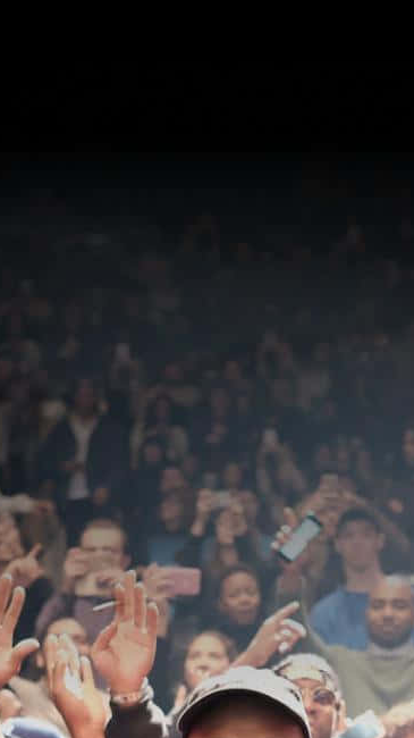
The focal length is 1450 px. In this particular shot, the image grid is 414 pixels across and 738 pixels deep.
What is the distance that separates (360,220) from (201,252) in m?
0.39

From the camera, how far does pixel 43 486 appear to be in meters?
3.34

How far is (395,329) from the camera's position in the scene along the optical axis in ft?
11.4

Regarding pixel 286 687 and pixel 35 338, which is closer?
pixel 286 687

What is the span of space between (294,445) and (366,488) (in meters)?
0.20

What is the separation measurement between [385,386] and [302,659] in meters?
0.67

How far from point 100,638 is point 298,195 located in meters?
1.18

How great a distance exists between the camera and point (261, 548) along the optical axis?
11.0 feet

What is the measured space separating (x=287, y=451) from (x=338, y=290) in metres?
0.42

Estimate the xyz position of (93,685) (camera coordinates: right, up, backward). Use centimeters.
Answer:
(-25, -70, -317)

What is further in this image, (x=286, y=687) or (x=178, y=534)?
(x=178, y=534)

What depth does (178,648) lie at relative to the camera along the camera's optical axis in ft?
10.6

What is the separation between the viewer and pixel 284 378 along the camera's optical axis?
344 cm

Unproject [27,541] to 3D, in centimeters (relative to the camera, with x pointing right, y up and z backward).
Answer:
(-41, -39, -329)

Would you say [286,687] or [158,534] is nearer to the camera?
[286,687]

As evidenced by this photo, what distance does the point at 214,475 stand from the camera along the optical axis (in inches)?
133

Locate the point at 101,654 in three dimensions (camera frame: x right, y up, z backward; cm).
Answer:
(-24, -63, -320)

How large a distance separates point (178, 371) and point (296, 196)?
1.75ft

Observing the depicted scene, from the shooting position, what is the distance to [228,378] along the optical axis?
343 centimetres

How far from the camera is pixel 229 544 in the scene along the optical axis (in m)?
3.33

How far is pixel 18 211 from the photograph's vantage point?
3.53 metres
